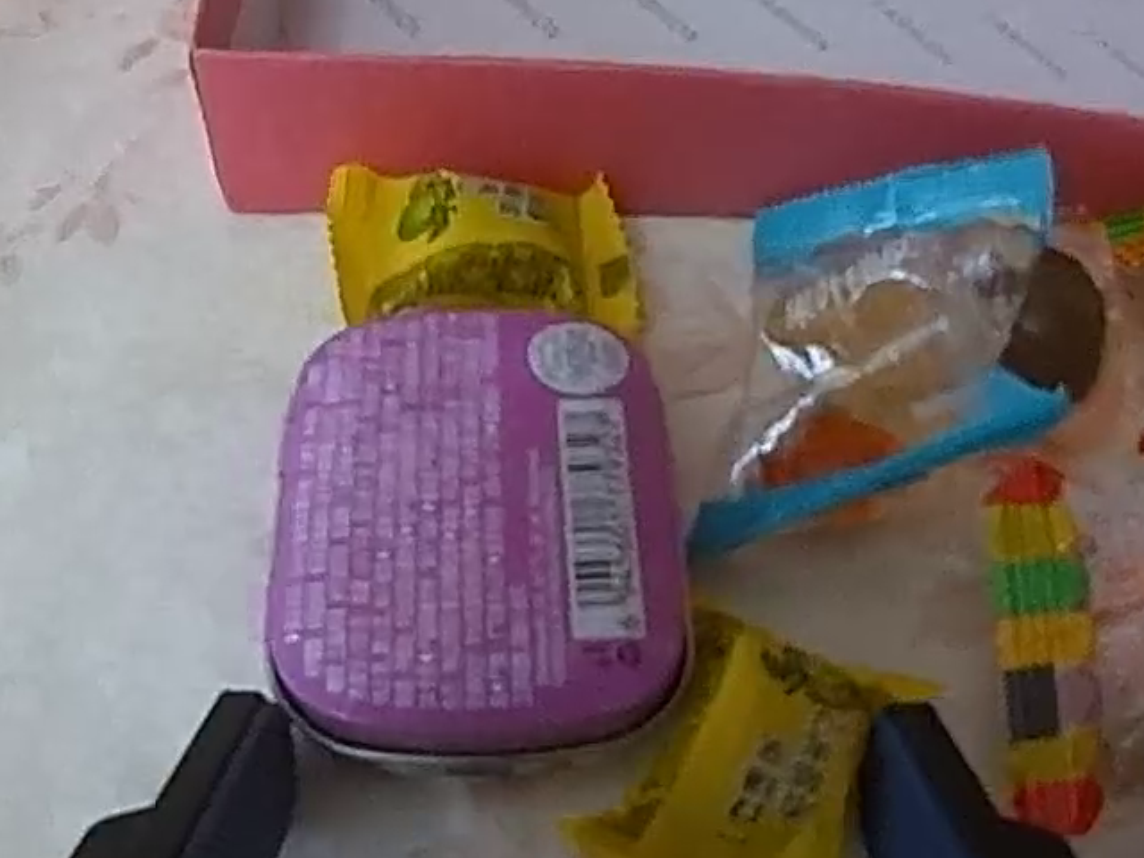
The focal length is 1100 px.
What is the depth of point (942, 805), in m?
0.10
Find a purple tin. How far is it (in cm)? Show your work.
Position in the image: (479, 531)
Edges: (276, 539), (680, 539)
Apparent span = 680 - 276 = 404 px
Physical span: about 4.7 cm
Distance from the camera = focal length * physical span / apparent span = 1100 * 4.7 / 404 = 12.8 cm
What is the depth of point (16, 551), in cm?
13.6
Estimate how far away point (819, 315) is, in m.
0.14
